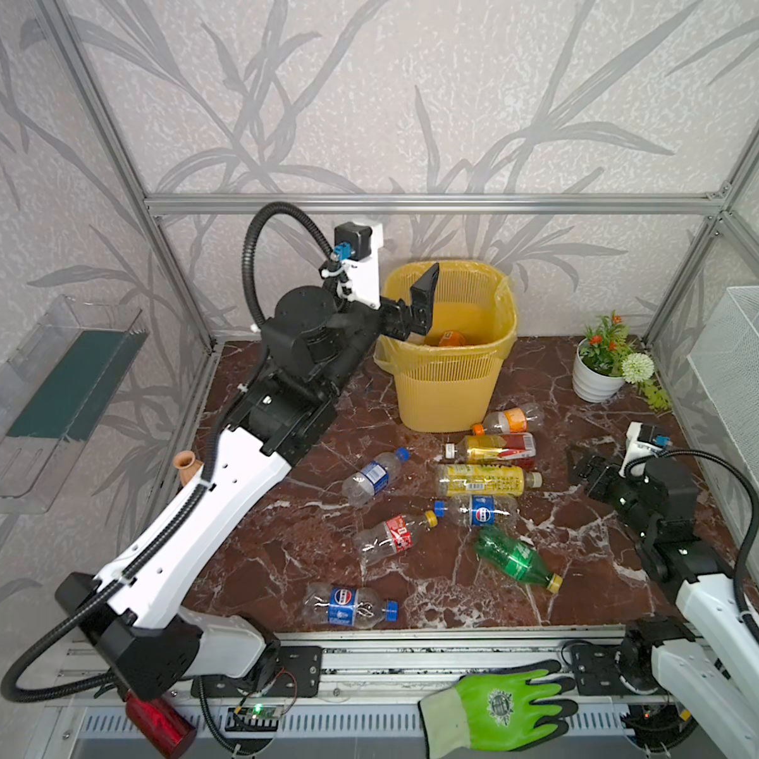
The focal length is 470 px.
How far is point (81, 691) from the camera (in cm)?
44.0
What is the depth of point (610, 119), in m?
0.859
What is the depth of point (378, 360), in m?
0.916
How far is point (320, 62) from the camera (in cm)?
78.7
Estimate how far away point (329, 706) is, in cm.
72.7
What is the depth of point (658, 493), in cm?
61.7
